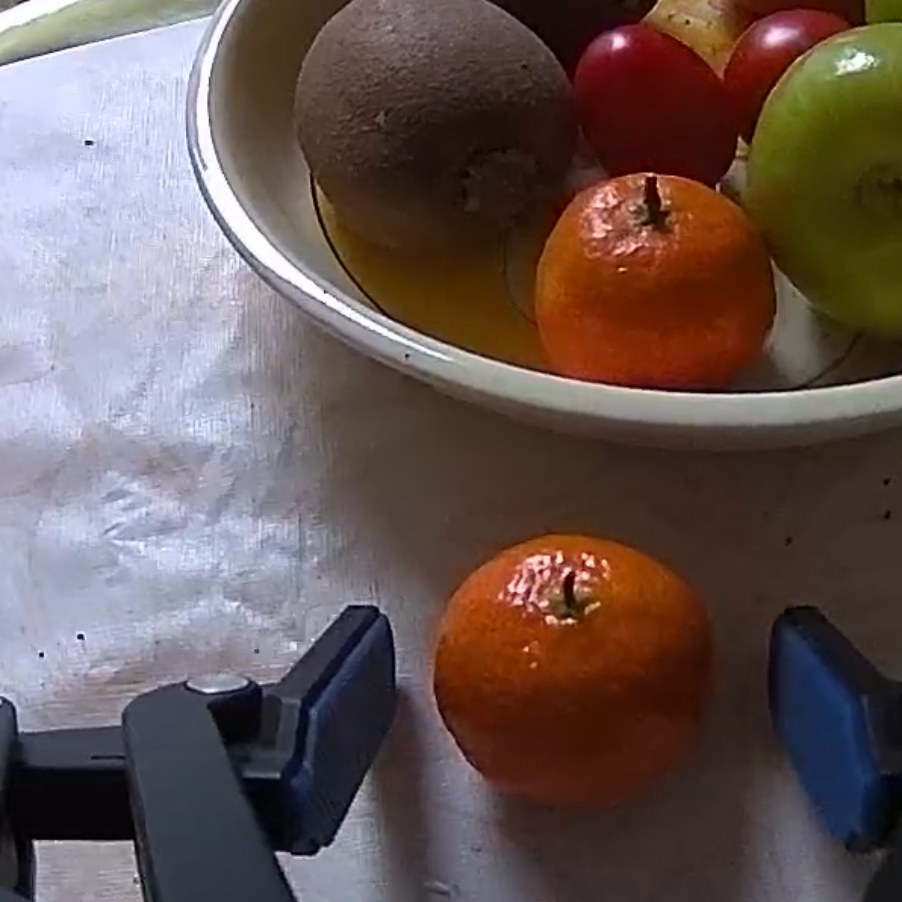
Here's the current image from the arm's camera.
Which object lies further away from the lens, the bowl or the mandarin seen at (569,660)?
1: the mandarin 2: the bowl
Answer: 2
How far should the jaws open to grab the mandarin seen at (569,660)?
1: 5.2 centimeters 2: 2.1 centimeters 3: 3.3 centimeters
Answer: 3
